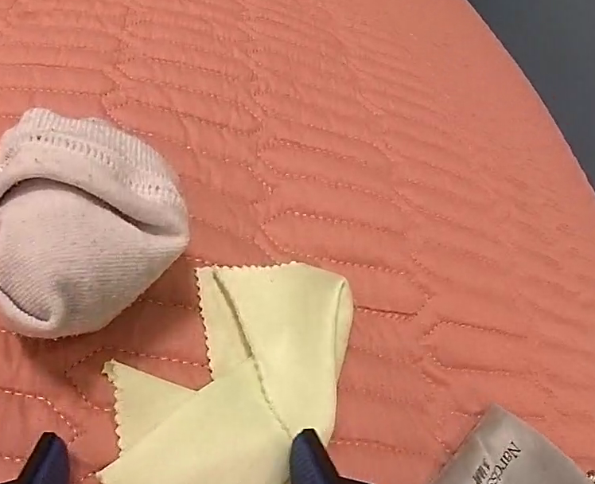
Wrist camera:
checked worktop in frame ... No
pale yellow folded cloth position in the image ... x=234, y=423
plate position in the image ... Plate not found
